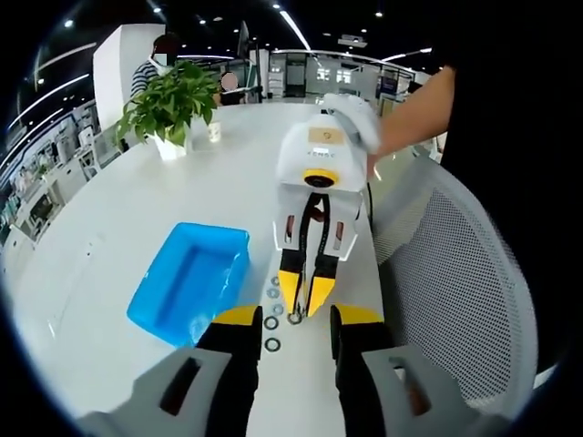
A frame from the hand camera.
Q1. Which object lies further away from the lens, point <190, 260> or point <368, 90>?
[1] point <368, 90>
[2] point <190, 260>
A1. [1] point <368, 90>

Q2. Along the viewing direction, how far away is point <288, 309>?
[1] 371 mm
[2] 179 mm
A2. [2] 179 mm

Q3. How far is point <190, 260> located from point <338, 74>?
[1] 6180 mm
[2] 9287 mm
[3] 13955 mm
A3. [1] 6180 mm

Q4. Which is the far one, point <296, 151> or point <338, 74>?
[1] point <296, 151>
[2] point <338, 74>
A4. [2] point <338, 74>

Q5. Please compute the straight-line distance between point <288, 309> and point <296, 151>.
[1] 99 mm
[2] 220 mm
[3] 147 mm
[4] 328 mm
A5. [3] 147 mm

